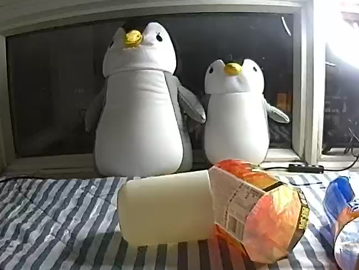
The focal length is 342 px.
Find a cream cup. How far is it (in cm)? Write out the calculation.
Location: (165, 215)
Endpoints: (118, 216), (211, 204)
Span in the image = sqrt((211 - 118)**2 + (216 - 204)**2) = 94 px
Physical span ~ 9.5 cm
Depth = focal length * physical span / span in the image = 342 * 9.5 / 94 = 34.6 cm
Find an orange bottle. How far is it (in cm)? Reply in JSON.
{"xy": [259, 215], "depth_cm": 29.4}
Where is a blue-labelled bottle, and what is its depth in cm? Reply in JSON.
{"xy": [356, 221], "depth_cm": 28.1}
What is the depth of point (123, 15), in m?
0.592
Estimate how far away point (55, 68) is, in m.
0.646
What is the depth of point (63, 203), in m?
0.461
